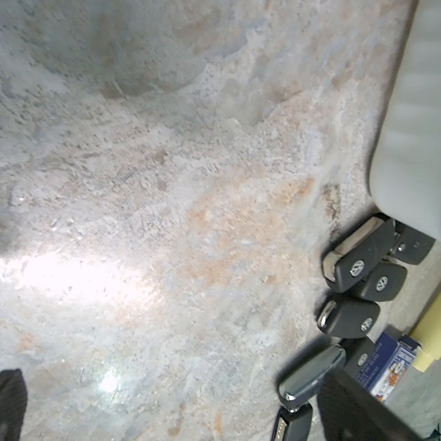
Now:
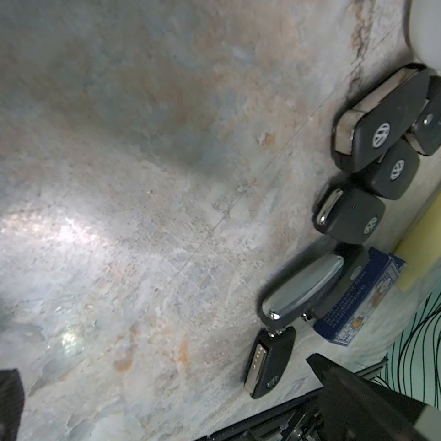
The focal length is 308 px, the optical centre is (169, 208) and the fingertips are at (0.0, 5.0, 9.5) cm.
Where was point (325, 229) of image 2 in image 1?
[326, 330]
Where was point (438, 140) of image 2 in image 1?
[420, 255]
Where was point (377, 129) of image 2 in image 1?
[352, 265]
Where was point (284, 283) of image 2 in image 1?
[297, 370]
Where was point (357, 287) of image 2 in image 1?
[372, 368]
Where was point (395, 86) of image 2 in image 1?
[367, 231]
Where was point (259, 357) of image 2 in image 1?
[281, 429]
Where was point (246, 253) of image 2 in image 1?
[262, 349]
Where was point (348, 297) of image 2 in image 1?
[364, 377]
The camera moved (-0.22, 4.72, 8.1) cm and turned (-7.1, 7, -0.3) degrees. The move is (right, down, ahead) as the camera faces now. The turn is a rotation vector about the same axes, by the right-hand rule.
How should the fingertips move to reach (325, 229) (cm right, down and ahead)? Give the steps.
Same point in image 1: (326, 330)
Lens distortion: small, but non-square pixels can throw off triangulation
Estimated depth ≈ 18.6 cm
Right of the camera = (x - centre x) · depth / focal length = (325 - 169) · 18.6 / 308 = 9.4 cm
Down from the camera = (y - centre y) · depth / focal length = (229 - 208) · 18.6 / 308 = 1.3 cm
From the fingertips = (right, down, depth) - fingertips = (9.4, 1.3, 18.6) - (0.0, 5.0, 9.5) = (9.4, -3.7, 9.1) cm
Between the fingers? no
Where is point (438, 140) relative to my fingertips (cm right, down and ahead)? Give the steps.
Same point in image 1: (420, 255)
Lens distortion: small
Corrected for the turn = (420, 255) rotated by (7.1, -7, 0.3) degrees = (360, 215)
Shift in x = 360 - 438 = -78 px
Pixels from centre = 360 - 169 = 191 px
Depth = (focal length · move right - pixels from centre · move ahead) / shift = (308 · (-0.22) - 191 · 8.1) / (-78) = (-67.76 - 1547.1) / (-78) = -1614.86 / (-78) = 20.7 cm
Right of the camera ≈ 18.1 cm
Down from the camera ≈ -4.3 cm
From the fingertips = (right, down, depth) - fingertips = (18.1, -4.3, 20.7) - (0.0, 5.0, 9.5) = (18.1, -9.3, 11.2) cm
Between the fingers? no
